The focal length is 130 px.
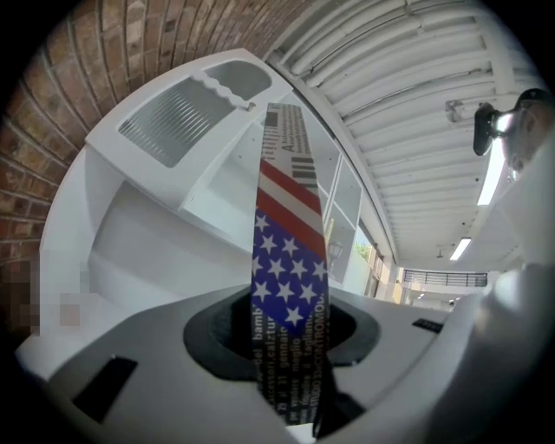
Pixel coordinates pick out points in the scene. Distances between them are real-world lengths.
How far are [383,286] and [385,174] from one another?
3.207 m

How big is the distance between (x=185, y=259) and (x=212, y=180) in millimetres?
331

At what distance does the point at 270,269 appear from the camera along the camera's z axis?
7.7 centimetres

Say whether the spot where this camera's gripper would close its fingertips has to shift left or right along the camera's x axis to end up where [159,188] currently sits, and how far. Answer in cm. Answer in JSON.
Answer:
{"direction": "left", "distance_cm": 22.5}

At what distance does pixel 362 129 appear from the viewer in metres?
1.157

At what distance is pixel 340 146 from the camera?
50.40 inches

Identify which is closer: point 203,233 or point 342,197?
point 203,233

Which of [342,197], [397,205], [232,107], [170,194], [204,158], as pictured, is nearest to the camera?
[170,194]

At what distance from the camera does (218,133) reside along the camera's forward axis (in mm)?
250

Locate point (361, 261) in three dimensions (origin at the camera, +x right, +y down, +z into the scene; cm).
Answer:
(158.9, 77.1, 220.7)

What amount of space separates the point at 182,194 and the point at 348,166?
75.0 cm

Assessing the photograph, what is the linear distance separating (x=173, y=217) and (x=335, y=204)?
65.3 centimetres

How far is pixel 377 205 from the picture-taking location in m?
1.814

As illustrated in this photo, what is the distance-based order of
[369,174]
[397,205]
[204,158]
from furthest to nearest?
[397,205] → [369,174] → [204,158]

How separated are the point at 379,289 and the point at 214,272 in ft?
14.191

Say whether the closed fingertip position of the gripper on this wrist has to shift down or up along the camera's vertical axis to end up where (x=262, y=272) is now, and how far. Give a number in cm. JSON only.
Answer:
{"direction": "up", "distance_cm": 2.2}

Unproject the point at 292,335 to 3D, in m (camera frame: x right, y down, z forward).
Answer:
(0.009, 0.068, 0.064)

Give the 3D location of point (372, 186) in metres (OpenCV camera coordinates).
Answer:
(1.320, -0.485, 1.573)

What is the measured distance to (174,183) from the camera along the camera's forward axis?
203mm

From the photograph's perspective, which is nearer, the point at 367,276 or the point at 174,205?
the point at 174,205

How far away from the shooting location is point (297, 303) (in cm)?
7.0

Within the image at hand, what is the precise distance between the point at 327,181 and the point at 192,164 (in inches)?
20.53

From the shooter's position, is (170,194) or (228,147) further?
(228,147)

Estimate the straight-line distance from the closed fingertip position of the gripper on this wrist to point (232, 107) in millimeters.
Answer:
412

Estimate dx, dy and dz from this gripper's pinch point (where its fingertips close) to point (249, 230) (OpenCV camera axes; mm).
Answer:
(-133, -15, 446)

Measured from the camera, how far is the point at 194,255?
0.467 metres

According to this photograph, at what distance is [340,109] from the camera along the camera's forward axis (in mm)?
1077
